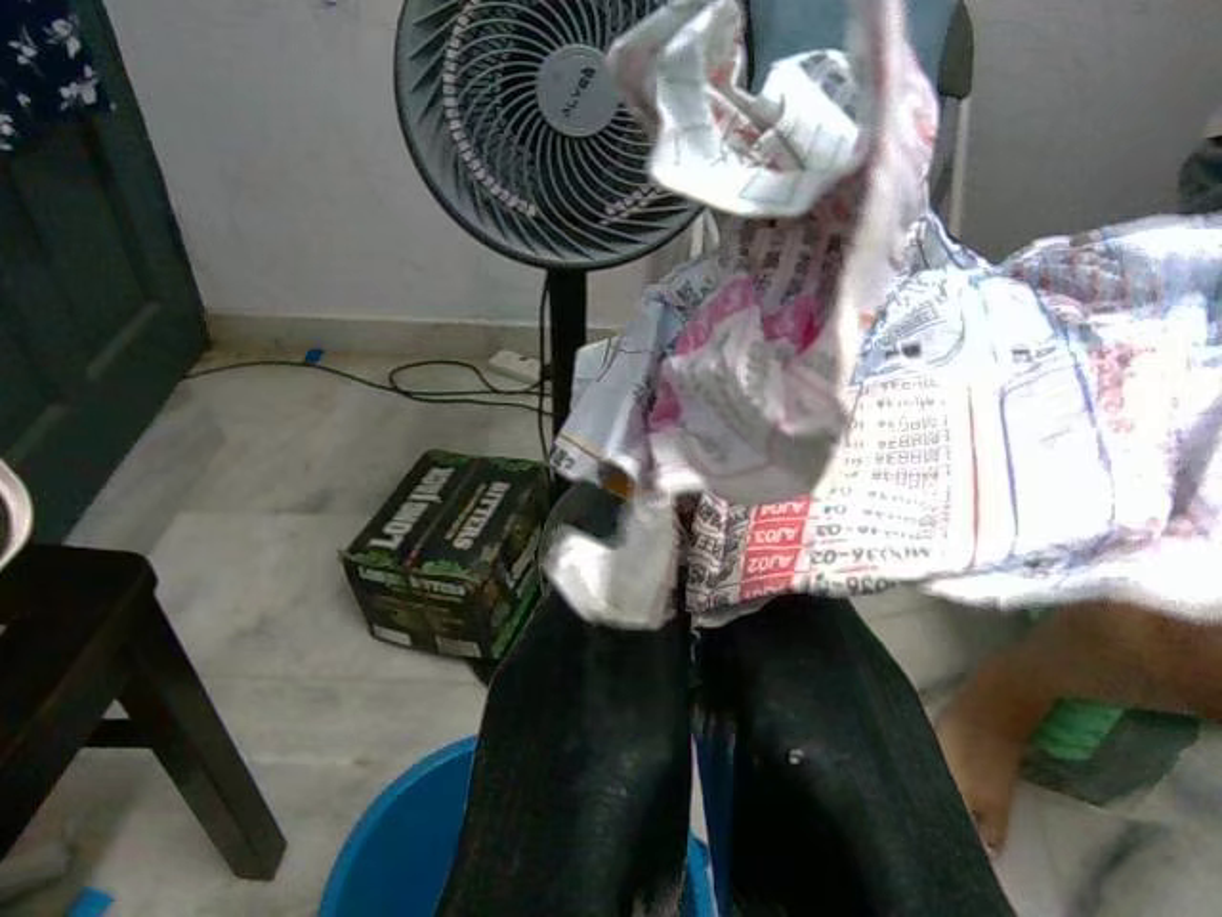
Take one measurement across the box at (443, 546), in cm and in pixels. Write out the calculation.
Actual span ≈ 25.8 cm
Endpoints: (429, 650), (456, 453)
Apparent span = √((456 - 429)² + (650 - 453)²) = 199 px
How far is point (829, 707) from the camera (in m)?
0.061
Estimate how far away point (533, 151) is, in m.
0.574
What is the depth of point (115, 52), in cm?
120.0
